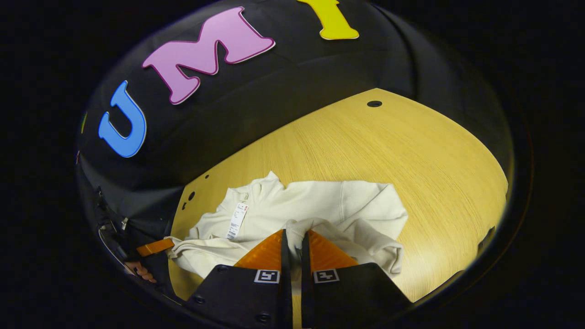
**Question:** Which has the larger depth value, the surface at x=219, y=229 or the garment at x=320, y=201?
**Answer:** the surface at x=219, y=229

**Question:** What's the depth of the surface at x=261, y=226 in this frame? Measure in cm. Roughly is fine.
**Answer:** ~29 cm

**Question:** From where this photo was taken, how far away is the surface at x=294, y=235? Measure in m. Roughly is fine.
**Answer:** ~0.13 m

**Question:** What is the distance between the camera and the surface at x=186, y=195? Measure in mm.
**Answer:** ~577 mm

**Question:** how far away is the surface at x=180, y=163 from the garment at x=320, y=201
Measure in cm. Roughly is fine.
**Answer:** ~58 cm

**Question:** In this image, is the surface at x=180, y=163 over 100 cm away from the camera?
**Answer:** no

